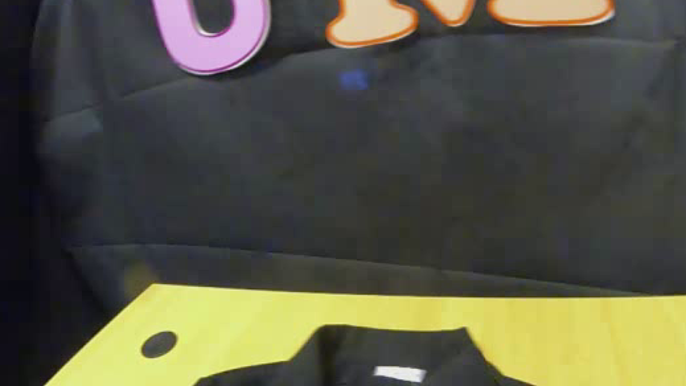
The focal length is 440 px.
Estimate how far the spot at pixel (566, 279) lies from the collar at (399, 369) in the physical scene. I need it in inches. About 12.4 inches.
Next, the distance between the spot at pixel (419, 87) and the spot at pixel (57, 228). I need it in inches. About 34.5 inches.
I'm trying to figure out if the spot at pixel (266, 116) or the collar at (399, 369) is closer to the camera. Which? The collar at (399, 369).
